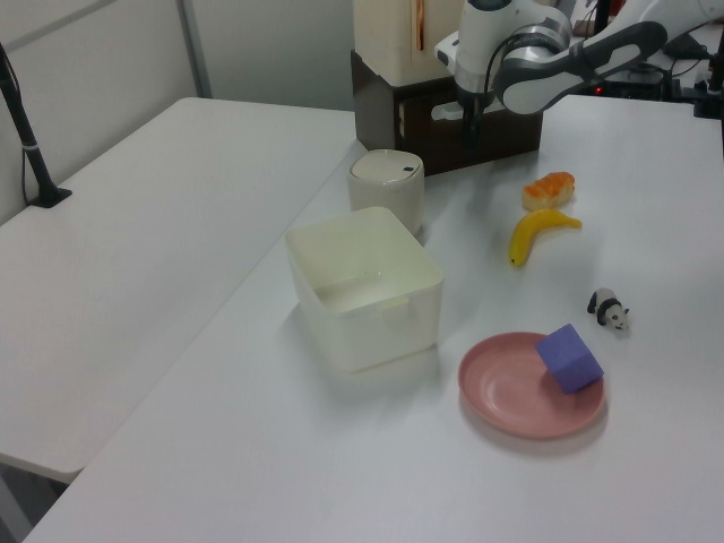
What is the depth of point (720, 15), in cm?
91.6
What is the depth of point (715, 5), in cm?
89.7
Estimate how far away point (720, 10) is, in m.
0.905
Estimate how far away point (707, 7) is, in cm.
90.3
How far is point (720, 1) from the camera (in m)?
0.891
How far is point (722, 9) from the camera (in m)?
0.902
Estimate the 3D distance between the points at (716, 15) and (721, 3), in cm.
2.4
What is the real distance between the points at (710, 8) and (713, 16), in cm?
1.9
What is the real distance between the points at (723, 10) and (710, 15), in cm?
1.5
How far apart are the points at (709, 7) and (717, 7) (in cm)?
0.9
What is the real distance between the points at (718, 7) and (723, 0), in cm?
1.2
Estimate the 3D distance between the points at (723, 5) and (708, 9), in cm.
1.8
